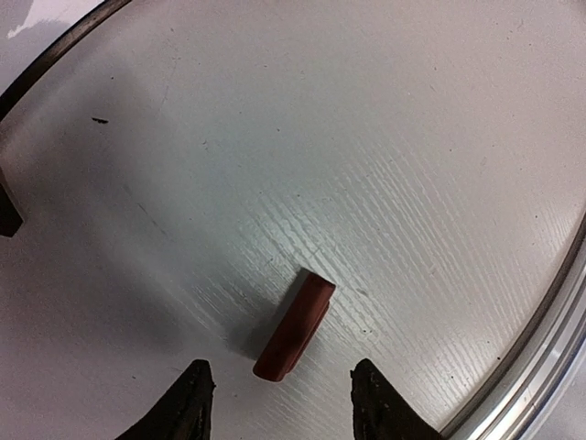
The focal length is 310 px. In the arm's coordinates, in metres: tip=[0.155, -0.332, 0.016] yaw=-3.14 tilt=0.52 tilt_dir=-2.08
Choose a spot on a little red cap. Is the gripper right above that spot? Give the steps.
Little red cap: pixel (295, 326)
Spot straight below the gripper: (277, 358)
Error right in the image: about 0.006 m
Error up in the image: about 0.012 m
Image right, in the arm's axes = (cos(yaw), sin(yaw)) = (cos(-3.14), sin(-3.14)) = (-1.000, -0.002)
Image up, in the arm's axes = (-sin(yaw), cos(yaw)) = (0.002, -1.000)
Move = error right * image right + error up * image up = 0.006 * (-1.000, -0.002) + 0.012 * (0.002, -1.000) = (-0.006, -0.012) m
Goal = tip + move = (0.155, -0.332) + (-0.006, -0.012) = (0.149, -0.344) m
Length of the move = sqrt((-0.006)^2 + (-0.012)^2) = 0.013 m
Lined up (within 0.02 m)? 0.013 < 0.02, so yes
